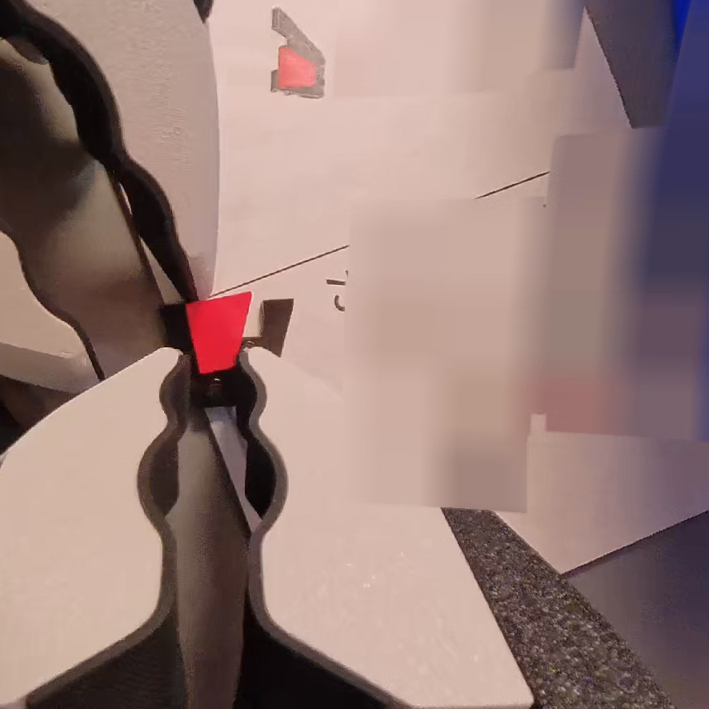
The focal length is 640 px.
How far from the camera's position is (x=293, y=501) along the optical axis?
0.287ft

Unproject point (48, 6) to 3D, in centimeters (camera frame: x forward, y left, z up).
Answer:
(9.0, 4.5, 5.1)

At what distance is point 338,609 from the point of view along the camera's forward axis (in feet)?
0.238

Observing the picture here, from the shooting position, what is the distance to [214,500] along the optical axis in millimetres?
146

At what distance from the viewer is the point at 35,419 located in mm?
136

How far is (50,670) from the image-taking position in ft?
0.193

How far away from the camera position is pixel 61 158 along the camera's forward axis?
144 millimetres

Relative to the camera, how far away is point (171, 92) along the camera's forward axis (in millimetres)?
110

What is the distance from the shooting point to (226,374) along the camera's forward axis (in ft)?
0.469

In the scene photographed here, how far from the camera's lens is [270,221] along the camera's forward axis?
0.514 ft
